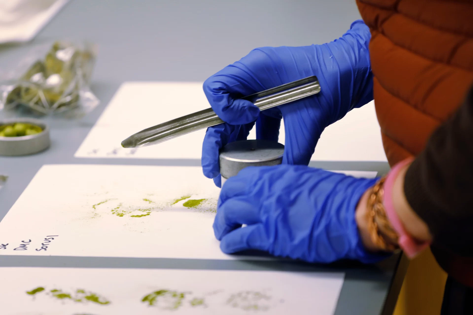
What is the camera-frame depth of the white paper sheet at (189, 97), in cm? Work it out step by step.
Opposite edges: (97, 119), (378, 123)
True size parallel to the image plane: about 29.0 cm
Apparent size = sqrt((378 - 97)^2 + (123 - 119)^2) = 281 px
Focal length: about 1090 px
Distance = focal length * true size / apparent size = 1090 * 29.0 / 281 = 112.5 cm
